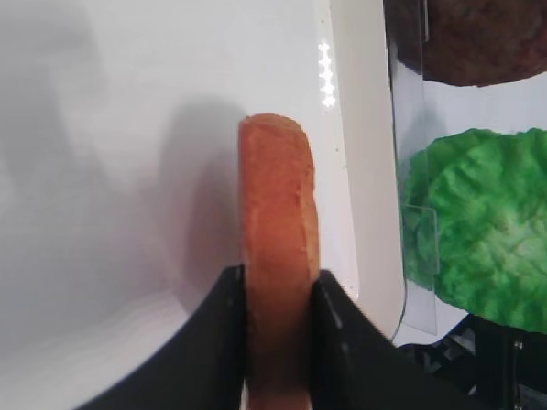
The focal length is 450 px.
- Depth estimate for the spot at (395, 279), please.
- Looks like 24.0 centimetres.
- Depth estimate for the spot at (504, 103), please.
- Looks like 33.2 centimetres.
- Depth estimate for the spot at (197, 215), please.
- Looks like 17.7 centimetres.
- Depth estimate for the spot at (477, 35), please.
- Looks like 18.6 centimetres.
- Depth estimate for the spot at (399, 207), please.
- Looks like 22.5 centimetres.
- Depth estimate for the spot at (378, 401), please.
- Looks like 6.4 centimetres.
